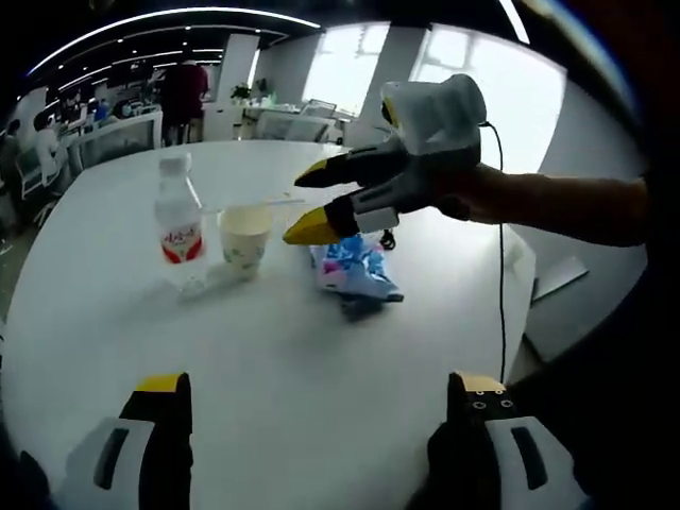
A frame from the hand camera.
Pixel (241, 439) or the paper cup at pixel (244, 236), which one's closer? -> Pixel (241, 439)
I need to know: is pixel (492, 424) over 3 cm from the camera? (Y/N) -> Y
Find the distance between pixel (277, 268) and the camera. Answer in centimetres. -> 33.0 cm
Based on this photo, what's the distance between the white round table at pixel (266, 351) and the blue snack packet at pixel (356, 271)? Answer in centimetres. -> 15.1 cm
Distance between pixel (260, 401) and the paper cup at pixel (244, 236) please
Answer in centimetres. -> 18.7 cm
What's the camera depth reading for the blue snack packet at pixel (356, 271)? Answer in centimetres. -> 29.5 cm
depth of the white round table at pixel (266, 351)
Answer in centimetres. -> 24.0 cm
